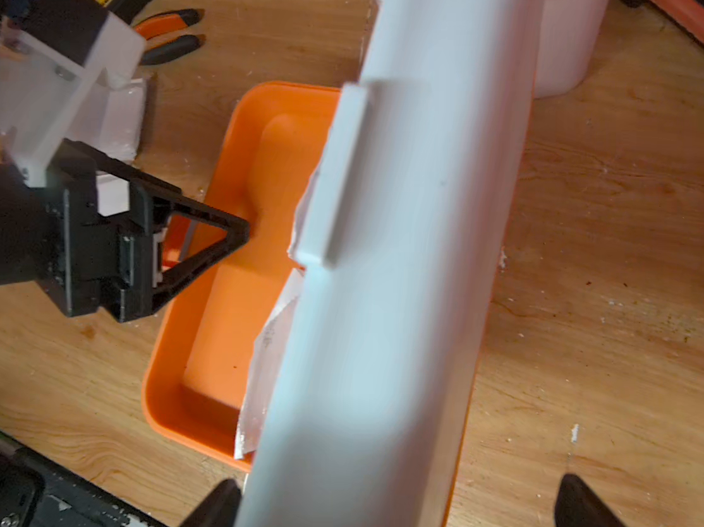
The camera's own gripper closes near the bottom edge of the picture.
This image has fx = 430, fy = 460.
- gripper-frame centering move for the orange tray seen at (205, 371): Left: 14.0 cm, down: 11.2 cm.
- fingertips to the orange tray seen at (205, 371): 24.8 cm.
